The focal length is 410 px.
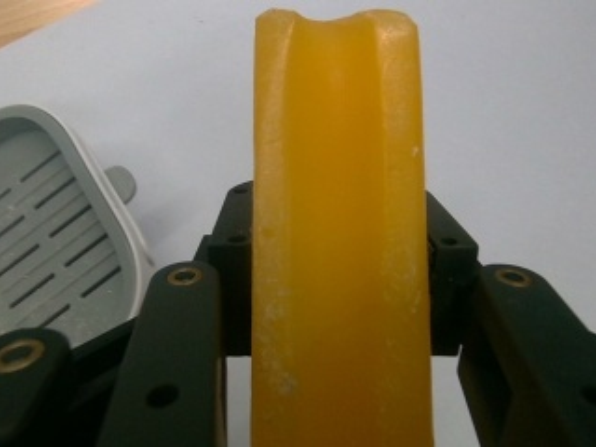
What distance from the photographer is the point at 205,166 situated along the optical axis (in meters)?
0.236

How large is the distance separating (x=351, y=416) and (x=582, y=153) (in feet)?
0.874

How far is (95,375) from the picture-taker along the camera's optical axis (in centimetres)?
6.9

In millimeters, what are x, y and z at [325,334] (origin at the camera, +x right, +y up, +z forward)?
(5, -19, 68)

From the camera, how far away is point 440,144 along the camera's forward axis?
25.1 cm

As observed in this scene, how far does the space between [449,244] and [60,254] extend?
0.553ft

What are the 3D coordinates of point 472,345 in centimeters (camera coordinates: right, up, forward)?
(3.4, -2.4, 7.9)

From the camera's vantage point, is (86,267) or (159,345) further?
(86,267)

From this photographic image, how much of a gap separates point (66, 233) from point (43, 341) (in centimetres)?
13.7

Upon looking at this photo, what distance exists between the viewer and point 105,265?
17.6 centimetres

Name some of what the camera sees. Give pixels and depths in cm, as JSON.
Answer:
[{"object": "grey soap dish", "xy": [25, 231], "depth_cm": 18.4}]

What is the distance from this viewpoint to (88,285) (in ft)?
0.577

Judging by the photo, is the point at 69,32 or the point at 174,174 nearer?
the point at 174,174

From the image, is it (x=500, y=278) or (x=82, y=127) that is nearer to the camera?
(x=500, y=278)

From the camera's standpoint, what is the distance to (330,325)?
0.068 meters

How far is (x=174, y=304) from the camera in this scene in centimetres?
7.0

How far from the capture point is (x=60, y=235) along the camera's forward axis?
0.595ft

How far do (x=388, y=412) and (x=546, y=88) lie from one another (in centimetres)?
28.0
